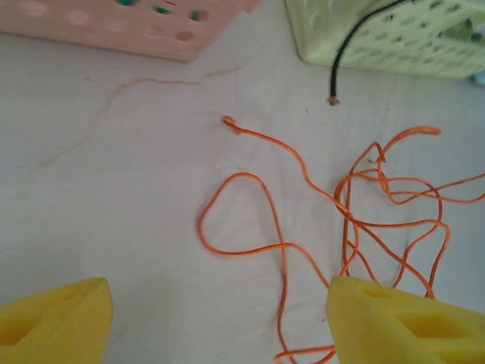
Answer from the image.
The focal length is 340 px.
How far ahead of the fingertips is the pale green perforated plastic basket seen at 430,36, measured along the gripper's pointing direction, in centimeters? 13.6
In a straight line, how far is the pink basket seen at 167,12 from the fingertips, in centimeters? 10.2
Give me the side offset to the pale green perforated plastic basket seen at 430,36, measured from the fingertips. Report lengths in centimeters. Positive means right. 12.1
Along the gripper frame's vertical axis, how far is the pale green perforated plastic basket seen at 430,36 from where the gripper points, in centimeters? Positive means down. -5.9
